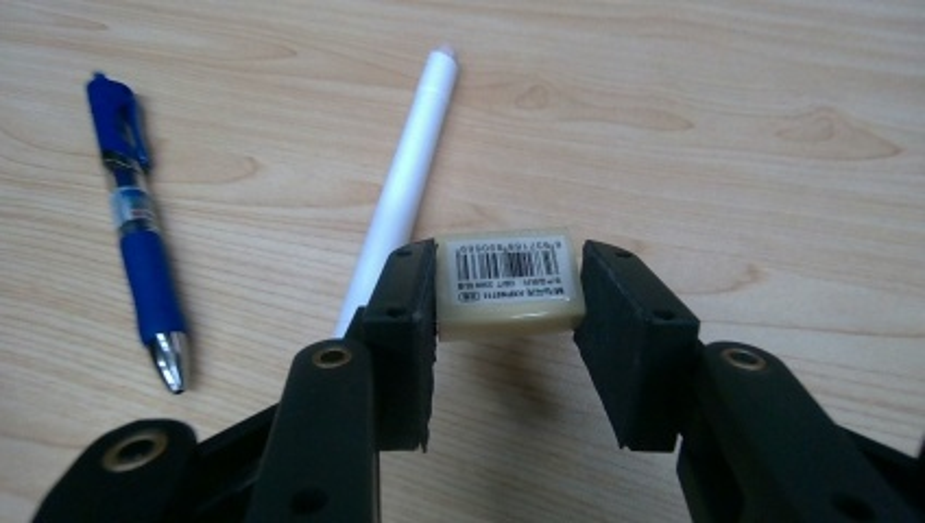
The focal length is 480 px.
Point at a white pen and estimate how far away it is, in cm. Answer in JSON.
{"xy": [409, 179], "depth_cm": 15.0}
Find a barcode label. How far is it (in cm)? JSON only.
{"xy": [513, 282], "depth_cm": 8.8}
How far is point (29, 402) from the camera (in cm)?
12.9
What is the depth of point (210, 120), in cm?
18.3
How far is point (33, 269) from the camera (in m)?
0.151
